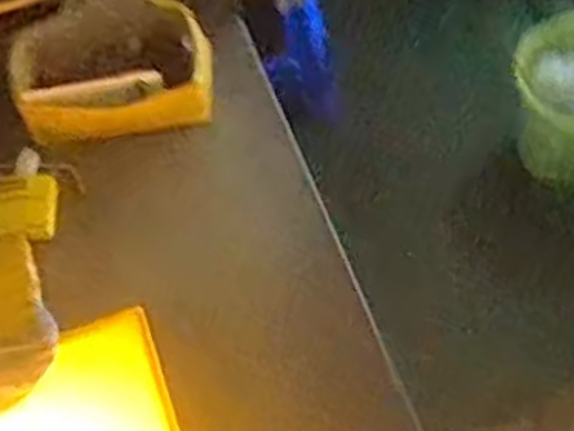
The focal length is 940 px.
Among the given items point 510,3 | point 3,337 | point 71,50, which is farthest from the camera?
point 510,3

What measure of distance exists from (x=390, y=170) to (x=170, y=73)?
1.121 metres

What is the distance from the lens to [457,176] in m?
2.068

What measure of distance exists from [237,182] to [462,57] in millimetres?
1069

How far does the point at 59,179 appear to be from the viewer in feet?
3.337

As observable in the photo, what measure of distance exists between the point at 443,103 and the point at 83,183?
46.03 inches

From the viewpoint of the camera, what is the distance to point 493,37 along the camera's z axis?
6.687 ft

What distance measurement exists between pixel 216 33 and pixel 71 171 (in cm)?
21.6

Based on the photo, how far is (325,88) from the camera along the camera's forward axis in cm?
195.9

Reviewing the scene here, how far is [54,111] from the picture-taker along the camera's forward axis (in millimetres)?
964

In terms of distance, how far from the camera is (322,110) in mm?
2019

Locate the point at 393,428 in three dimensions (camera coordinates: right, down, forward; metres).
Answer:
(0.129, 0.258, 1.125)

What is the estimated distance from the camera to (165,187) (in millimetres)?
1065

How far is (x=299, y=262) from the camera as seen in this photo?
1125 mm

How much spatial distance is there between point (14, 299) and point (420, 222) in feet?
4.285

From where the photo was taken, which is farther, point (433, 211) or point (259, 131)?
point (433, 211)

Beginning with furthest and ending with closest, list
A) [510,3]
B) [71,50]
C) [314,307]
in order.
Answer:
1. [510,3]
2. [314,307]
3. [71,50]

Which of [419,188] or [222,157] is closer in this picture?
[222,157]

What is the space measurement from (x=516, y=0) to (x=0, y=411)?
1.490 m

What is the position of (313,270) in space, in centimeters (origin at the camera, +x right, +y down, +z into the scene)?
(3.1, 6.6, 113.0)

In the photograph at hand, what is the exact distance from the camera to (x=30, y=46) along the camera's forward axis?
38.35 inches

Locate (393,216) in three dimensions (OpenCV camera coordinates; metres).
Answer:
(0.236, 0.002, 2.097)
